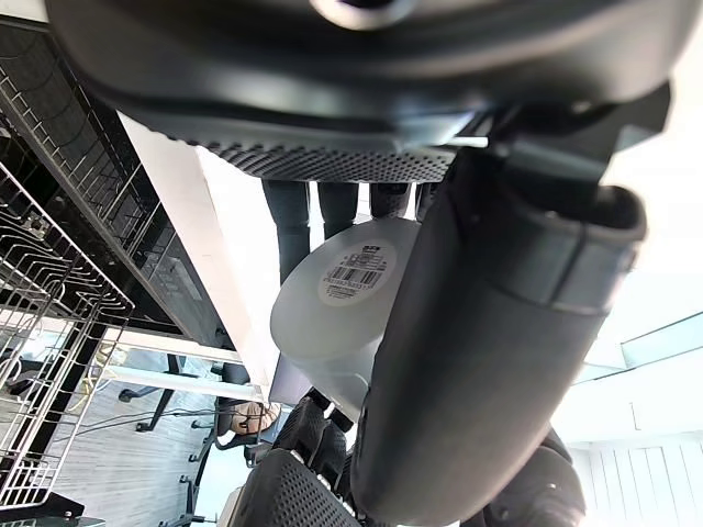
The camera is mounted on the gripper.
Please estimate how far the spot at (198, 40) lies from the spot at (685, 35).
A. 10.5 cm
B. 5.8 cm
B
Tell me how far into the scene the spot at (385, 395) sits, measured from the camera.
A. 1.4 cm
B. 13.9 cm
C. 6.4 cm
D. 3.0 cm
C
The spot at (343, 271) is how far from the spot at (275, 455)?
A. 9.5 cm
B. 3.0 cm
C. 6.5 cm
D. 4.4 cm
A
